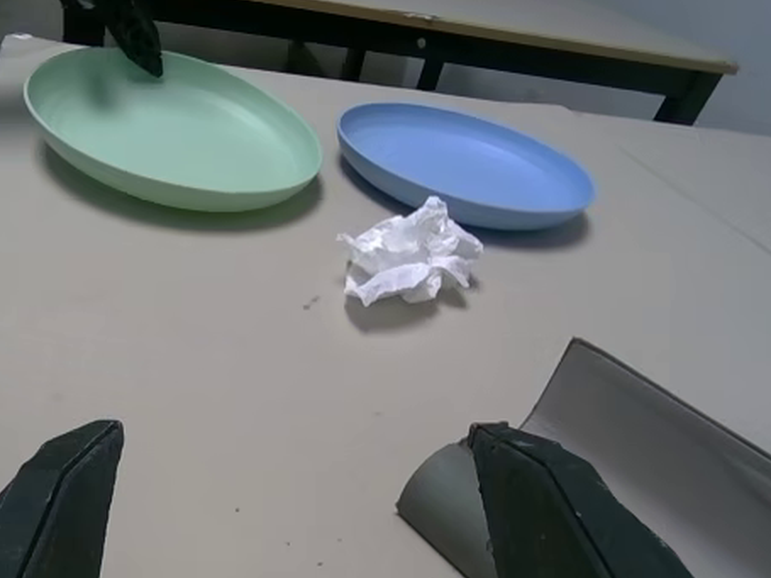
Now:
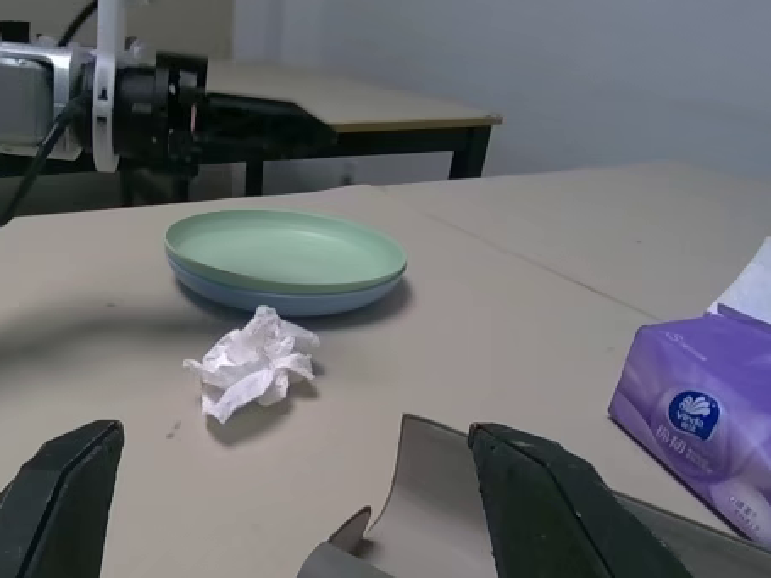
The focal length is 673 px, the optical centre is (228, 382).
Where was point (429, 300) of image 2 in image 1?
[607, 238]
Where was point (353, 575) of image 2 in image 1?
[477, 483]
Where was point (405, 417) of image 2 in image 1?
[574, 342]
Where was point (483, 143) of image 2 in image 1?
[706, 92]
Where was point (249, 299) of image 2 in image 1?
[416, 194]
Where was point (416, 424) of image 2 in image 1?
[583, 351]
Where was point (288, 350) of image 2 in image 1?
[449, 250]
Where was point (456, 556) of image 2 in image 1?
hidden
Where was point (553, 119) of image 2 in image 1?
out of view
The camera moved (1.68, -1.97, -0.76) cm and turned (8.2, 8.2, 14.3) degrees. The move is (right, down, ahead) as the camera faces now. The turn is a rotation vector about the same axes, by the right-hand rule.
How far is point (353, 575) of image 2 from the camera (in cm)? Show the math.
Same point in image 1: (477, 483)
Lens distortion: small
Without the rotation = (477, 483) rotated by (-8.2, -8.2, -14.3) degrees = (406, 524)
Shift in x = 406 − 353 = 53 px
Pixels from centre = 406 − 228 = 178 px
Depth = (focal length × move right − pixels from centre × move ahead) ÷ shift = (673 × 1.68 − 178 × (-0.76)) ÷ 53 = (1130.64 − (-135.28)) ÷ 53 = 1265.92 ÷ 53 = 23.9 cm
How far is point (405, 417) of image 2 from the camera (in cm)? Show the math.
Same point in image 1: (574, 342)
Lens distortion: small
Without the rotation = (574, 342) rotated by (-8.2, -8.2, -14.3) degrees = (452, 370)
Shift in x = 452 − 405 = 47 px
Pixels from centre = 452 − 228 = 224 px
Depth = (focal length × move right − pixels from centre × move ahead) ÷ shift = (673 × 1.68 − 224 × (-0.76)) ÷ 47 = (1130.64 − (-170.24)) ÷ 47 = 1300.88 ÷ 47 = 27.7 cm
